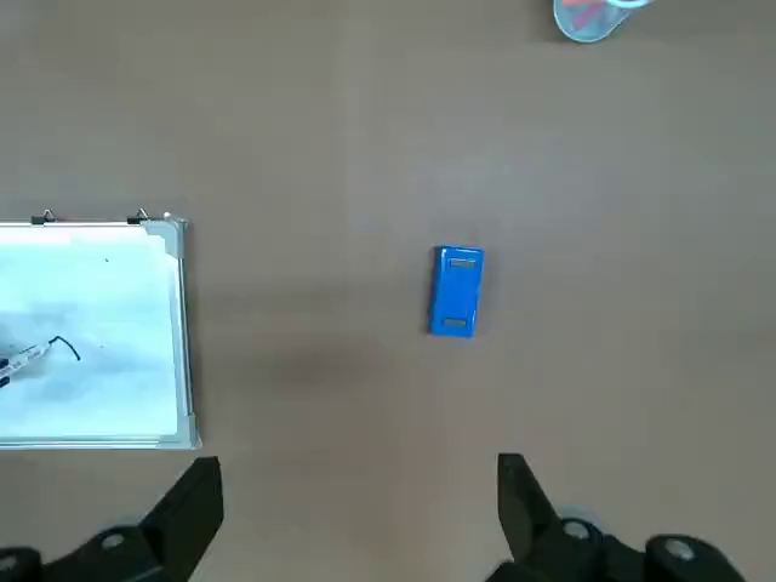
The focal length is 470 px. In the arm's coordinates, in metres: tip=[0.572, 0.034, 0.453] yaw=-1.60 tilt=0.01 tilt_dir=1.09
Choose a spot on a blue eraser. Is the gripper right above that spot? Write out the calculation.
Blue eraser: at (456, 263)
Spot straight below the gripper: (387, 297)
Gap right in the image ≈ 0.083 m
Gap up in the image ≈ 0.043 m
Image right, in the arm's axes = (cos(yaw), sin(yaw)) = (cos(-1.60), sin(-1.60)) = (-0.029, -1.000)
Image up, in the arm's axes = (-sin(yaw), cos(yaw)) = (1.000, -0.029)
Move = gap right × image right + gap up × image up = 0.083 × (-0.029, -1.000) + 0.043 × (1.000, -0.029) = (0.041, -0.084) m
Goal = tip + move = (0.572, 0.034) + (0.041, -0.084) = (0.613, -0.050) m
Length of the move = √(0.041² + (-0.084)²) = 0.093 m
Lined up (within 0.02 m)? 0.093 ≥ 0.02, so no
